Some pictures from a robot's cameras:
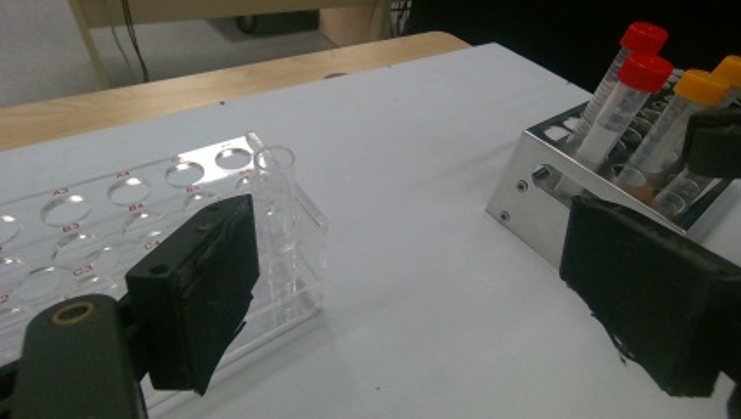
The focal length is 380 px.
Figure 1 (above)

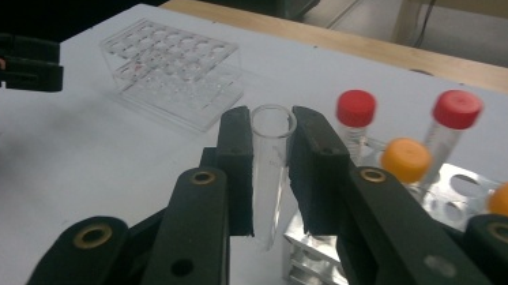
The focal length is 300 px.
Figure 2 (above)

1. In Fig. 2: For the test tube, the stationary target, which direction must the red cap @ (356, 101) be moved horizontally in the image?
left
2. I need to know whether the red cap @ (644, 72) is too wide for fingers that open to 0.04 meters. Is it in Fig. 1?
no
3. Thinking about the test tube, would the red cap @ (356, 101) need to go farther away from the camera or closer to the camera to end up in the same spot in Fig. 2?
closer
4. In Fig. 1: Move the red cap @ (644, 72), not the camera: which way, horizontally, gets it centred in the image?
left
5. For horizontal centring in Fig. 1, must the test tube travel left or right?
left
